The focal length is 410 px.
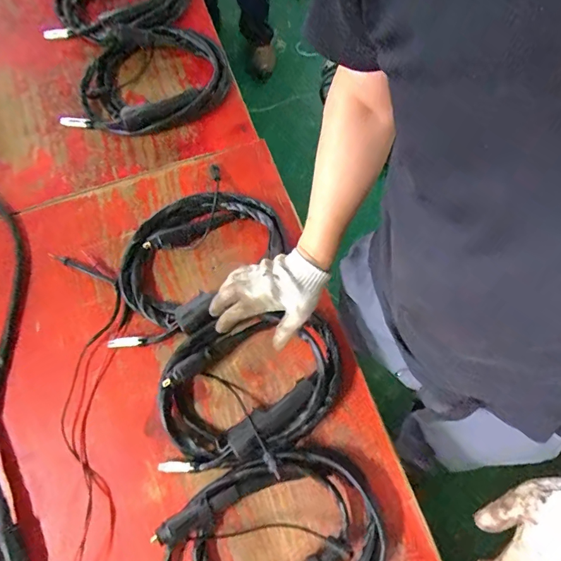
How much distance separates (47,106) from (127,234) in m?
0.350

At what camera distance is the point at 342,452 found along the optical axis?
0.649 meters

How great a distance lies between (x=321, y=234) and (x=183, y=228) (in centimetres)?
30.4

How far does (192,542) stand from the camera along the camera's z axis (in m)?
0.596

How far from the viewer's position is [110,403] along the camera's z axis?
26.85 inches

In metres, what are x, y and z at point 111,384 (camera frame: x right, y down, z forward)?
(-0.282, 0.174, 0.688)

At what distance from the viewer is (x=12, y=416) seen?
67.6 centimetres

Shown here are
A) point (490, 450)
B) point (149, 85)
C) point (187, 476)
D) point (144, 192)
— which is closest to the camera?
point (490, 450)

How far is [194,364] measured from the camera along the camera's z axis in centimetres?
65.7

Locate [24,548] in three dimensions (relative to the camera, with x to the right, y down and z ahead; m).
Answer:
(-0.378, 0.396, 0.608)

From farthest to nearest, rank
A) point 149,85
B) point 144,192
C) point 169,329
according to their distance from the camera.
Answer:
point 149,85
point 144,192
point 169,329

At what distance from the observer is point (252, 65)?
1709mm

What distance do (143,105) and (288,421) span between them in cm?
67.9

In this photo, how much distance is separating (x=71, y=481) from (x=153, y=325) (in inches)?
10.55

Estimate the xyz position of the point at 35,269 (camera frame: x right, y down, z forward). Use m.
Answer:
(-0.432, -0.019, 0.725)

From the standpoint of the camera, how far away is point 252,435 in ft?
2.078

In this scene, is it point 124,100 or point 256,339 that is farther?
point 124,100

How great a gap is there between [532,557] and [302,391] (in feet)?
1.085

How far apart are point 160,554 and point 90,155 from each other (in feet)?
2.368

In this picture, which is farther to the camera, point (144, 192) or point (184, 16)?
point (184, 16)

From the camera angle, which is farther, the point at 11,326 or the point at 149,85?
the point at 149,85

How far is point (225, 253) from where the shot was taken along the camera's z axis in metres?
0.762

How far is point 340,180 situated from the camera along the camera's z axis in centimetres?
53.9
